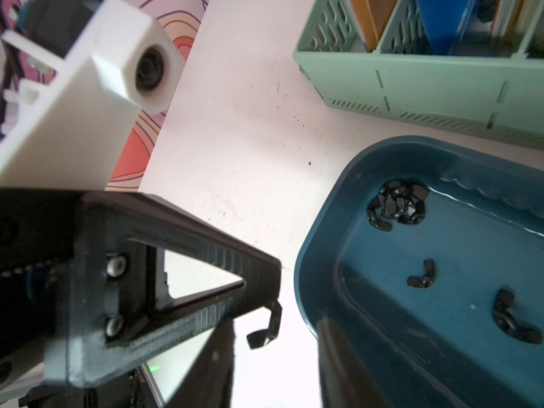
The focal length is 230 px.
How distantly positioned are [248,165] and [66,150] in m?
0.28

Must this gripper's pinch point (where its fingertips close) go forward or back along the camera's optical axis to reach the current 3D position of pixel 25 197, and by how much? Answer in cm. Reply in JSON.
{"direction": "back", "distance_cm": 2.2}

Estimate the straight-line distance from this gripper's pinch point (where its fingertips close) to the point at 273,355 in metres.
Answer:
0.21

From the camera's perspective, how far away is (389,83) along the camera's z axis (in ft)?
0.62

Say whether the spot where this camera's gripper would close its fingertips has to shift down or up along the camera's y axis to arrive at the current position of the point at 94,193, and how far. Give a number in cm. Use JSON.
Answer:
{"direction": "up", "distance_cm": 5.4}

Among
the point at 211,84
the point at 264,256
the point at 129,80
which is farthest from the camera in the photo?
the point at 211,84

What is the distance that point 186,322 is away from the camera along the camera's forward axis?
93mm

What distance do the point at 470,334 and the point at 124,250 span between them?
24.2cm

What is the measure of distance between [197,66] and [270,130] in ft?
0.92

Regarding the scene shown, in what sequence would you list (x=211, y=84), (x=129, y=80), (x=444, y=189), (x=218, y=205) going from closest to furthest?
(x=129, y=80)
(x=444, y=189)
(x=218, y=205)
(x=211, y=84)

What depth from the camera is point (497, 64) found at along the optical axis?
0.414 ft

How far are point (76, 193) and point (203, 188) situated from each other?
32.4 cm

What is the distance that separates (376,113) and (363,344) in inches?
8.47

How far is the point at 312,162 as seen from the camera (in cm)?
28.8

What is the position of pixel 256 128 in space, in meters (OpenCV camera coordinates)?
(-0.024, -0.109, 0.358)

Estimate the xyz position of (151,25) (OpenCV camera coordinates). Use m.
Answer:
(-0.043, -0.060, 0.084)

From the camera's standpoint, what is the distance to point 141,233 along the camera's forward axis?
0.09m

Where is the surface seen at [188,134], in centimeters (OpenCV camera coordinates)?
(-16.9, -13.1, 47.0)

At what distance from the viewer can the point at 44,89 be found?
79 mm

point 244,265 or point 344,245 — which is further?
point 344,245

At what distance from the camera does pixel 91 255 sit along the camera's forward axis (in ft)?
0.28

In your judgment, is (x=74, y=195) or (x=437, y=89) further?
(x=437, y=89)

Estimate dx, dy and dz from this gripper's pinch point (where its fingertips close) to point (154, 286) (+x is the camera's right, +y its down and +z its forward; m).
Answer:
(-0.055, -0.018, 0.006)

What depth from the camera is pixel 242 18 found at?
1.427 feet

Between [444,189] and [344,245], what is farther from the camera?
[344,245]

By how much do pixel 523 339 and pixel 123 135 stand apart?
27.4 centimetres

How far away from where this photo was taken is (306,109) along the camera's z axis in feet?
1.01
